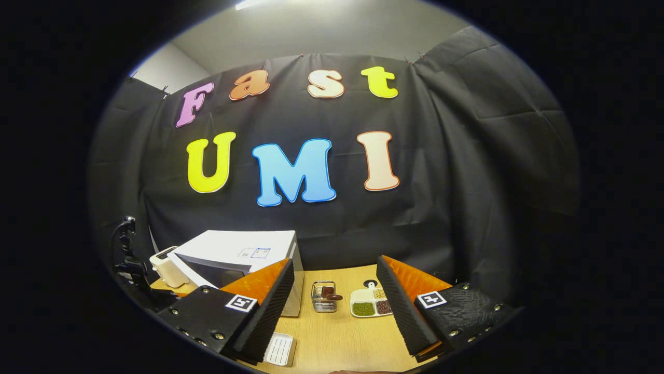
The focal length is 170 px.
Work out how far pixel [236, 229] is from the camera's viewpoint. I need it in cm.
66.5 cm.
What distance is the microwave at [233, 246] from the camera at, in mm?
446 mm.
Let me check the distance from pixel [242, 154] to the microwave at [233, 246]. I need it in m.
0.460 m.
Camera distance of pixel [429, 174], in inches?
28.0 in.
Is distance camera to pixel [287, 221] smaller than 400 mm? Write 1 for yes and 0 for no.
0
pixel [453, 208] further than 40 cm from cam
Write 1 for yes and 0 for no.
1
